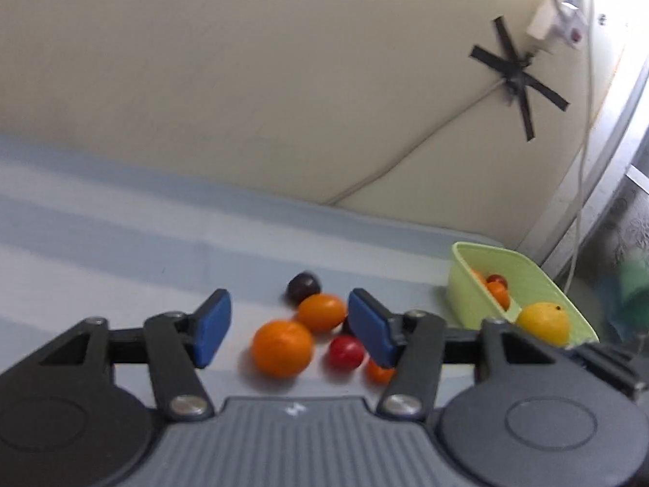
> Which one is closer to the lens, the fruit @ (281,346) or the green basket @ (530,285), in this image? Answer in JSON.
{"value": "fruit"}
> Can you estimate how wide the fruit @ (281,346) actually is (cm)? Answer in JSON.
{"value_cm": 3.7}
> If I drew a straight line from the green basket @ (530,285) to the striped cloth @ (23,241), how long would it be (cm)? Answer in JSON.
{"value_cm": 52.8}
